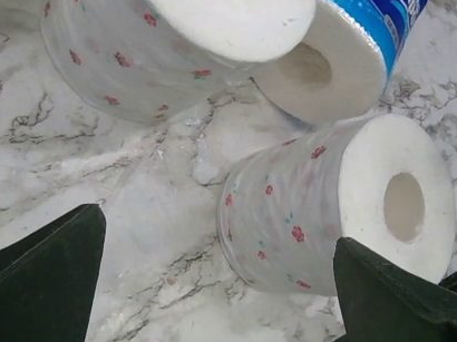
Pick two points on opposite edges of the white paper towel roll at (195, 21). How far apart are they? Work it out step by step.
Real span ≈ 14.9 cm
Edge pixels: (42, 21), (310, 21)
Span in pixels = 310 − 42 = 268 px
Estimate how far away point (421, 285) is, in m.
0.099
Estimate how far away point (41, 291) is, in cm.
10.1
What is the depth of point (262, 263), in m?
0.283
